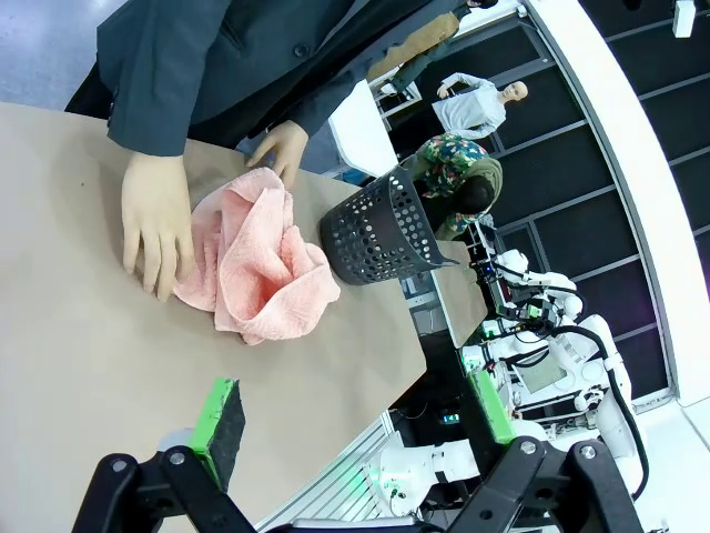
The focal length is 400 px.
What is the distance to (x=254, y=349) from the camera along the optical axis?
601 mm

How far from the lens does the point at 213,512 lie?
88 millimetres

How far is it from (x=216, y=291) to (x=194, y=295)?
39 millimetres

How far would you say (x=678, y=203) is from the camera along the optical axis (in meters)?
3.536

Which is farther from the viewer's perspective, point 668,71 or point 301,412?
point 668,71

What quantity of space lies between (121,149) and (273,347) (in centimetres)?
38.7

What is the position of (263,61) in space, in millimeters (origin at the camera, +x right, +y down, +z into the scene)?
(-132, -311, 526)

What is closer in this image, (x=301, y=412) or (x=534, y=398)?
(x=301, y=412)

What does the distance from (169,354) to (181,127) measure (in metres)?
0.273

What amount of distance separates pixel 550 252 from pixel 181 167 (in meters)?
4.909

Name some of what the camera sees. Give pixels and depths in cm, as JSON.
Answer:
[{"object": "herringbone weave", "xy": [261, 267], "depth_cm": 54.5}]

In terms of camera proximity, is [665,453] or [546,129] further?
[546,129]

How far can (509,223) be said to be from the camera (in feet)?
15.694

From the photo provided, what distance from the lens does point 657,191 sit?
3.660 metres

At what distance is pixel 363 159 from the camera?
1.359 meters

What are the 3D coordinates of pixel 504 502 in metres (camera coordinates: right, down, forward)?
(0.039, 0.059, 0.087)

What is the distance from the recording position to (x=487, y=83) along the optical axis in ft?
9.594

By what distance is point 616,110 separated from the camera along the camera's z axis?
3.791m
